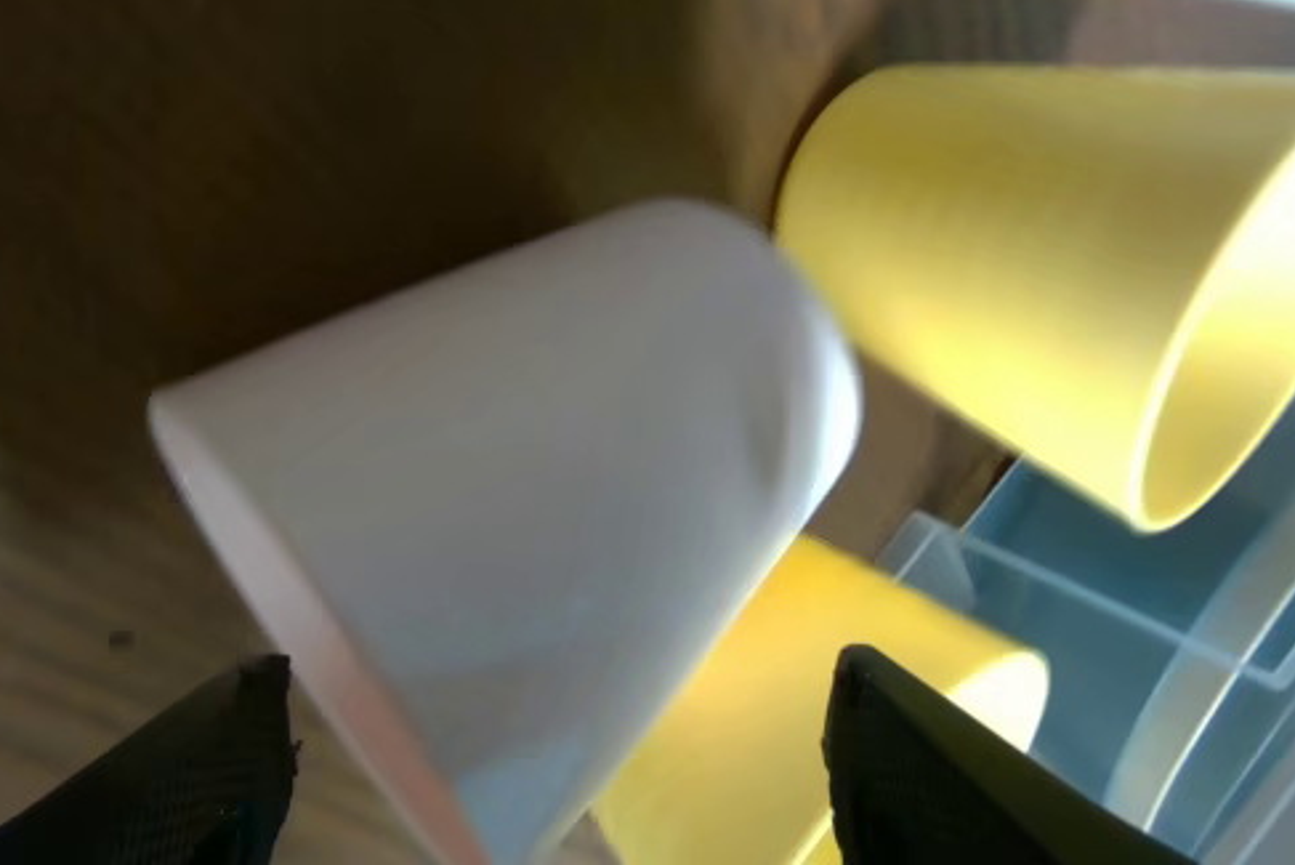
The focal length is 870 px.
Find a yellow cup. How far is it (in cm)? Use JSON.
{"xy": [1080, 238], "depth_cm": 12.8}
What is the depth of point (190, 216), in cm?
11.8
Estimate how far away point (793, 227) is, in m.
0.18
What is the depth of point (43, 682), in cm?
13.4
